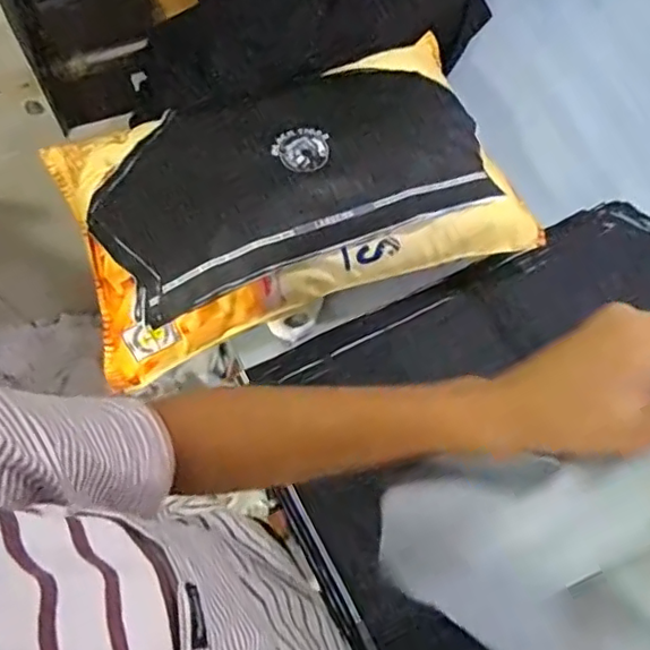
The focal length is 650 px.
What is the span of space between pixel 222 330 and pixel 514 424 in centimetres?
44.1

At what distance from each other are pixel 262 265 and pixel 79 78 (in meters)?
0.51

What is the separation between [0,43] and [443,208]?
58.0 cm

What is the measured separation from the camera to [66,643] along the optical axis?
0.685 ft

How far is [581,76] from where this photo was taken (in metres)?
1.00

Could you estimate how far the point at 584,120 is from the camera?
3.326ft

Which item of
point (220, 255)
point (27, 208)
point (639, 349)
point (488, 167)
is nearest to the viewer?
point (639, 349)

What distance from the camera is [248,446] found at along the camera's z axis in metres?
0.37

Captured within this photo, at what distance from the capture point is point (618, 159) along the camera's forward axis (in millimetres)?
1015

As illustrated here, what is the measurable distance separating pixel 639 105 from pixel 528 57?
0.19 meters

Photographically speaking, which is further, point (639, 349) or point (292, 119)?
point (292, 119)

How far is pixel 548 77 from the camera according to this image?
997 mm

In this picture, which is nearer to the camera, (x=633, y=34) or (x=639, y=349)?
(x=639, y=349)

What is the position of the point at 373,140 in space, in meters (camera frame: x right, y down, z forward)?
(0.053, -0.203, 0.717)

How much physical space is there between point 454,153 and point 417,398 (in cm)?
46.2

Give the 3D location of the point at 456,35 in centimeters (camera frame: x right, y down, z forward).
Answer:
(19.1, -41.9, 94.0)

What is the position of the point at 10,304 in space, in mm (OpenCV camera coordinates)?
(-645, -43, 1331)

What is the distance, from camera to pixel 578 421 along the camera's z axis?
30.0 cm

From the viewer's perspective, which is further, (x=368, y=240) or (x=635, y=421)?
(x=368, y=240)

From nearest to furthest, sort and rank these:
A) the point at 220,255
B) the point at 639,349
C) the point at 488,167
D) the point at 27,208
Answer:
the point at 639,349, the point at 220,255, the point at 488,167, the point at 27,208

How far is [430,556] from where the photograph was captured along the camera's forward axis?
0.32 m

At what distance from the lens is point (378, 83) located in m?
0.76

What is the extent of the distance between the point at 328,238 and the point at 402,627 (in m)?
0.40
